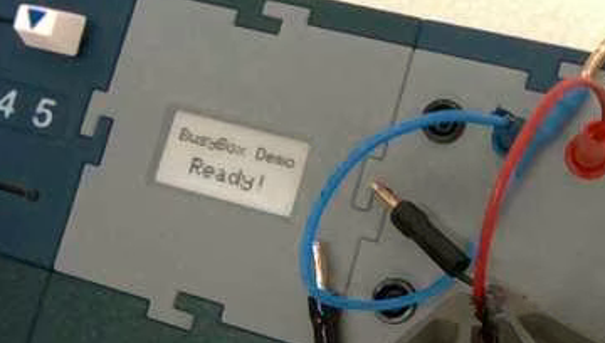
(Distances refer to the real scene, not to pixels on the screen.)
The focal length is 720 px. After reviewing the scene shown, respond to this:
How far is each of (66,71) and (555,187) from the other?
16.9 centimetres

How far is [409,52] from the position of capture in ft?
0.738

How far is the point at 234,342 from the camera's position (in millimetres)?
229

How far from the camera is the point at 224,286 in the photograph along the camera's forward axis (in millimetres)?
234

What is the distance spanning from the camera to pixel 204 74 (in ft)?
0.813

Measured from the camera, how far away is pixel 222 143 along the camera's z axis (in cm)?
24.2

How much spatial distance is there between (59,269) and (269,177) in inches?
3.05

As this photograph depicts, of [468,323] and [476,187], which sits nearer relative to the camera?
[468,323]

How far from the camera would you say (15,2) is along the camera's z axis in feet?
0.897

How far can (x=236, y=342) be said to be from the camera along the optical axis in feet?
0.752

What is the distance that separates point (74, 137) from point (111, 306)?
0.059 m

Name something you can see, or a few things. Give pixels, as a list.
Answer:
- red wire [498, 189]

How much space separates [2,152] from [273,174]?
0.319 ft

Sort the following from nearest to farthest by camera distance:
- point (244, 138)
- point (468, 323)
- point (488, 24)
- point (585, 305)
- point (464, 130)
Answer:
point (468, 323), point (585, 305), point (464, 130), point (244, 138), point (488, 24)

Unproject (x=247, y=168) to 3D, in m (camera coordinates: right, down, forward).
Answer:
(-0.016, -0.001, 0.238)

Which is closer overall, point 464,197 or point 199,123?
point 464,197

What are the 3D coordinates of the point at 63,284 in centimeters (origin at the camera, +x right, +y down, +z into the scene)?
(-7.7, 3.8, 25.1)

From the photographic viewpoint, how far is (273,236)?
231 millimetres
